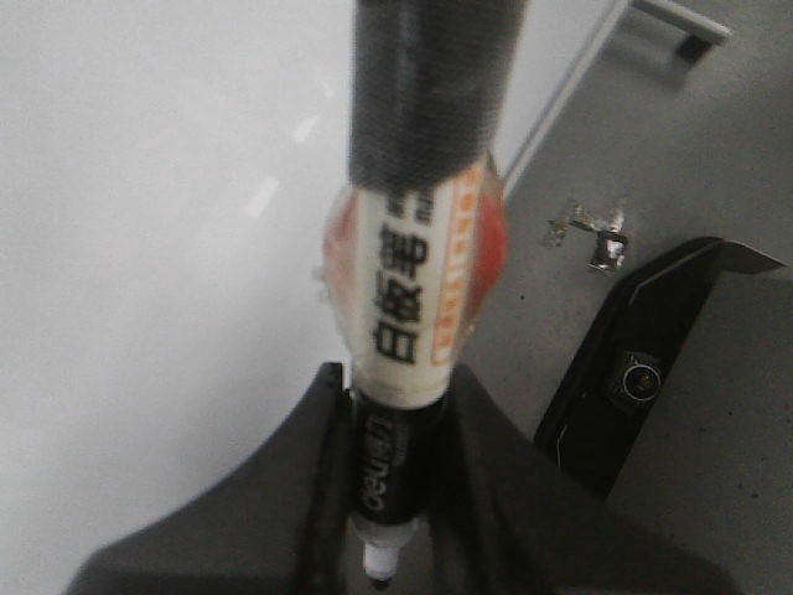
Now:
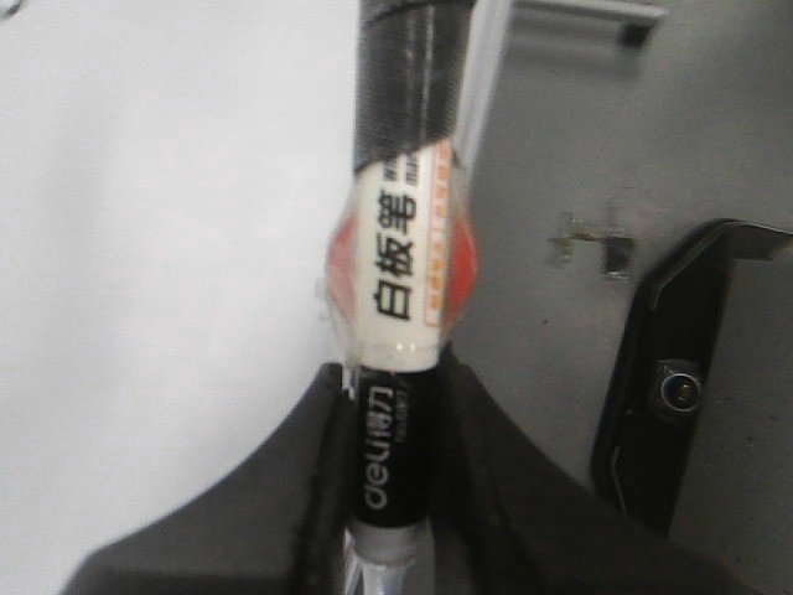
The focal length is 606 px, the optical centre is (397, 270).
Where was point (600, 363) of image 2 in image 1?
[565, 346]
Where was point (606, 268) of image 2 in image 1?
[594, 259]
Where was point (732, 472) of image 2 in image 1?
[677, 459]
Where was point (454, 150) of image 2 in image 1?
moved
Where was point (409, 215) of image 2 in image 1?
moved
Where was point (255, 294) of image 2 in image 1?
hidden
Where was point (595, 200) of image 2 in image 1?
[600, 192]
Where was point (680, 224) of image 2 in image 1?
[673, 235]
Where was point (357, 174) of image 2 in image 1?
moved
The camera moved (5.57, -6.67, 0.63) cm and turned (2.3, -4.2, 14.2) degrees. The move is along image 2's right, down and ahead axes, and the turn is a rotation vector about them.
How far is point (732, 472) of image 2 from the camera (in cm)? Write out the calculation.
Same point in image 1: (677, 459)
Lens distortion: small
With the camera's turn undone = (677, 459) rotated by (-2.3, 4.2, -14.2) degrees = (780, 410)
Disparity in y = 410 - 472 = -62 px
Pixels from centre = 410 - 270 = 140 px
Depth = (focal length * move down - pixels from centre * move ahead) / disparity = (606 * (-6.67) - 140 * 0.63) / (-62) = (-4042.02 - 88.2) / (-62) = -4130.22 / (-62) = 66.6 cm
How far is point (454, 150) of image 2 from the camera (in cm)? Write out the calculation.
Same point in image 1: it moved, so can't triangulate
Depth by eye ~ 9.9 cm
